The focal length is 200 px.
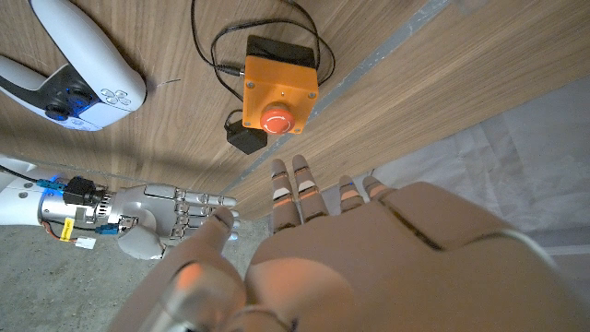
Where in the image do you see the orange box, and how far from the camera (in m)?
[279, 88], 0.213 m

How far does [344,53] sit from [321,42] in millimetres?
33

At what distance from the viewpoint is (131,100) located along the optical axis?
245 millimetres

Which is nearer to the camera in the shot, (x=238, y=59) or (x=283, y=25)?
(x=283, y=25)

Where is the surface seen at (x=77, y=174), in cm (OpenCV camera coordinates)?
(-52.1, 0.7, 50.3)

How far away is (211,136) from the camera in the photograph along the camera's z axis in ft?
1.26

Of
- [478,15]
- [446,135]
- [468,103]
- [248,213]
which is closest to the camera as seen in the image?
[478,15]

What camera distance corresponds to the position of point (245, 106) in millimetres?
232

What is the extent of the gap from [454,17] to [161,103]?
0.38m

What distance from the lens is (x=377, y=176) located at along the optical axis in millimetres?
509

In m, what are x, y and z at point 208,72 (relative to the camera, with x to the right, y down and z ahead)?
(-0.106, -0.118, 0.266)

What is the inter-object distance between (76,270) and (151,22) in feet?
2.31

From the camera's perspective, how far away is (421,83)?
0.29m

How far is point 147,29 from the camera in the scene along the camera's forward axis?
8.62 inches

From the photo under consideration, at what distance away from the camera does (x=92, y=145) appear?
1.309 feet

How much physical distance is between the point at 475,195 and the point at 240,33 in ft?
1.39

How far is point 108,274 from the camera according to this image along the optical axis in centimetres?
60.3

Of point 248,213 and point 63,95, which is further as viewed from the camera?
point 248,213
